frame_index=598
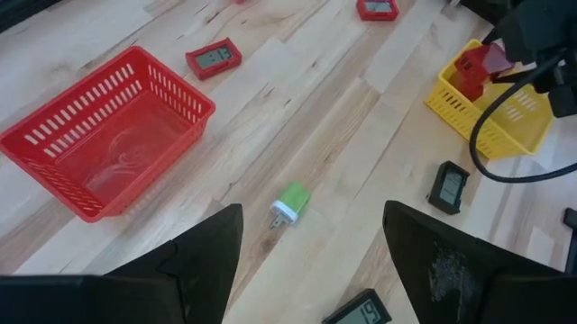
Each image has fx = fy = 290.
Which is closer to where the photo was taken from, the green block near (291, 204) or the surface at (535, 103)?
The green block near (291, 204)

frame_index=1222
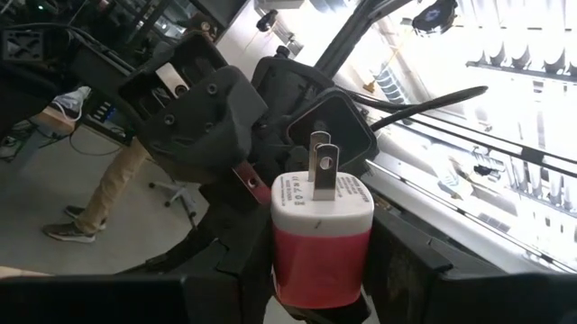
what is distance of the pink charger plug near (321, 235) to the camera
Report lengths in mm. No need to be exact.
81 millimetres

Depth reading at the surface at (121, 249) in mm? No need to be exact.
2149 millimetres

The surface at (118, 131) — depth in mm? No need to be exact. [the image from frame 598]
322 millimetres

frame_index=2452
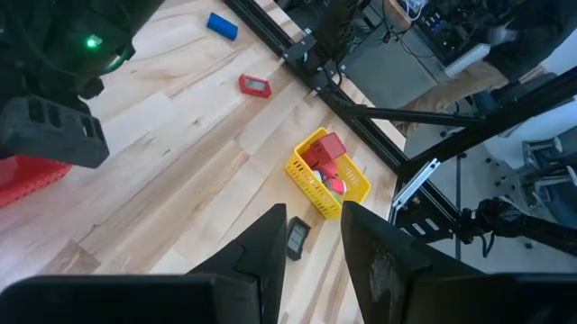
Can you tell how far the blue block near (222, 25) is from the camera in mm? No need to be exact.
608 millimetres

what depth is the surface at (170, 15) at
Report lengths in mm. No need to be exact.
555 millimetres

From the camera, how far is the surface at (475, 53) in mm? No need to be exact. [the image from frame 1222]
2850 millimetres

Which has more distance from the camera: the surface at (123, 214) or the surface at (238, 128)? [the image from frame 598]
The surface at (238, 128)

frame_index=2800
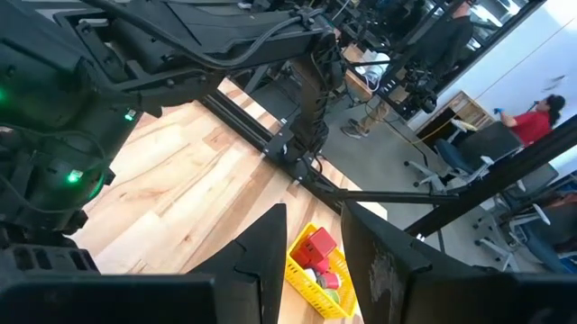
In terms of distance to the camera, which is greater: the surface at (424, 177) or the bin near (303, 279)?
The surface at (424, 177)

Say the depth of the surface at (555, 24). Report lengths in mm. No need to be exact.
3545 millimetres

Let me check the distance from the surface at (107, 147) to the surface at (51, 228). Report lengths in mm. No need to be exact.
71 millimetres

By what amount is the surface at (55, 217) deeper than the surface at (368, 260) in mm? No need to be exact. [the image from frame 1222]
1926 millimetres

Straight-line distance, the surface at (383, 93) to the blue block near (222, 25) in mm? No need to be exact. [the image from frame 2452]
2590 millimetres

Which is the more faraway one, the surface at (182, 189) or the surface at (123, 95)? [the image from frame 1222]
The surface at (182, 189)

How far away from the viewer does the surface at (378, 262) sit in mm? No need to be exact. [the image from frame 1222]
83 millimetres

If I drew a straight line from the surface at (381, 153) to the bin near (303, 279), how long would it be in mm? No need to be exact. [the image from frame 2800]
3238 millimetres

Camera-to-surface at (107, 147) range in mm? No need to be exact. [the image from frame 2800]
223 millimetres

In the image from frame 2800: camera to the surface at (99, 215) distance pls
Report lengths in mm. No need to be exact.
413 millimetres

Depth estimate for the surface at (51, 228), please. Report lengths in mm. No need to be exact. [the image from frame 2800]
214 millimetres

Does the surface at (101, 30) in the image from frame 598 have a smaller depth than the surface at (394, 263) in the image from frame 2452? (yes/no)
No

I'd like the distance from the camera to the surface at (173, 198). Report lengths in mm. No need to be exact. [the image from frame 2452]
392 millimetres

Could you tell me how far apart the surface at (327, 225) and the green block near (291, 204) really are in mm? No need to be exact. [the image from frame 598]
58 millimetres

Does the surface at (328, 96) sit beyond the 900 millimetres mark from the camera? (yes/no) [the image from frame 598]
No

